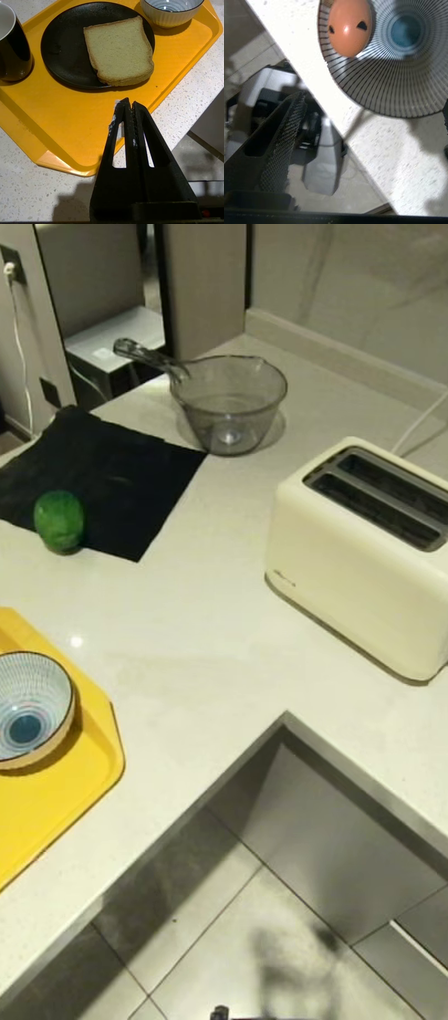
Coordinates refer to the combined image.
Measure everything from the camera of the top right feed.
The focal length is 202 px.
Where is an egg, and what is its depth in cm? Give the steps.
Location: (349, 27)
Endpoints: (327, 29), (372, 29)
Apparent size = 372 - 327 = 45 px
Real size ≈ 4.1 cm
Distance from the camera = focal length × real size / apparent size = 202 × 4.1 / 45 = 18.4 cm
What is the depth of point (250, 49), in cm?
102.8
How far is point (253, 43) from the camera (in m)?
1.019
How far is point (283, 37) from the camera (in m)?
0.224
